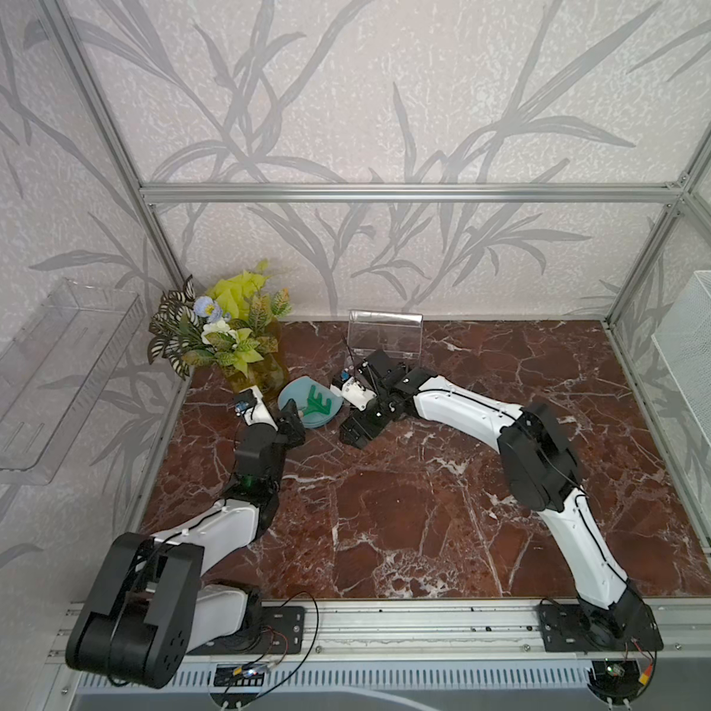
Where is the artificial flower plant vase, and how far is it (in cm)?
(231, 325), 90.8 cm
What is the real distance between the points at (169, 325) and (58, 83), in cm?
44.7
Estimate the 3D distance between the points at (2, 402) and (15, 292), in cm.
16.9
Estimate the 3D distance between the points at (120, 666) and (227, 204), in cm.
88.0
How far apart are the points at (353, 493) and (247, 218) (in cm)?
67.8
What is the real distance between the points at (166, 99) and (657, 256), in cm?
114.3
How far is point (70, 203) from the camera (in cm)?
78.4
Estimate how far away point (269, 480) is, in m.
0.71
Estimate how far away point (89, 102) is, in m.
0.80
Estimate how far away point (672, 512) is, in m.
0.89
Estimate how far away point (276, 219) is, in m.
1.04
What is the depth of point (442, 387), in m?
0.70
